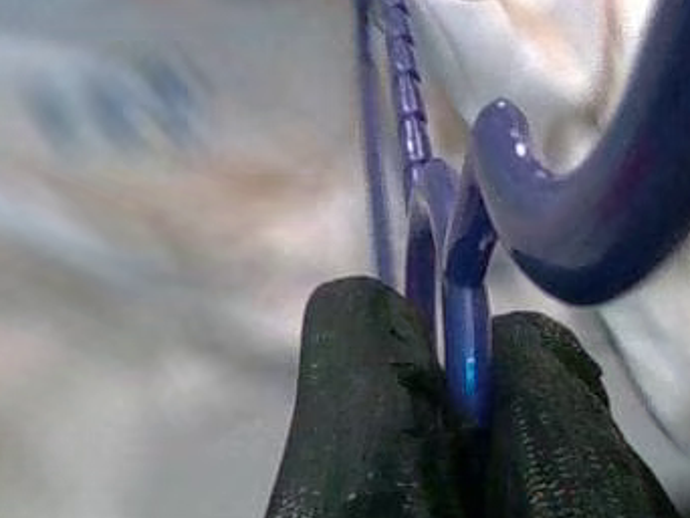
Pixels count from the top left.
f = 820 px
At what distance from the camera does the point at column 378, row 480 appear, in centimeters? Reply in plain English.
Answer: Relative to the camera, the point at column 378, row 480 sits at a depth of 6.1 cm.
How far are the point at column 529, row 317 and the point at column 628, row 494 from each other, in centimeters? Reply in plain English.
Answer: As the crow flies, the point at column 529, row 317 to the point at column 628, row 494 is 2.6 cm.
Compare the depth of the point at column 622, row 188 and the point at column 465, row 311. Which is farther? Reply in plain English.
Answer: Of the point at column 622, row 188 and the point at column 465, row 311, the one sitting further away is the point at column 465, row 311.
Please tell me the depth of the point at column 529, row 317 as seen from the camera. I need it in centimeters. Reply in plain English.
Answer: The range from the camera to the point at column 529, row 317 is 8.6 cm.
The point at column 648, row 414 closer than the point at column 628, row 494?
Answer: no
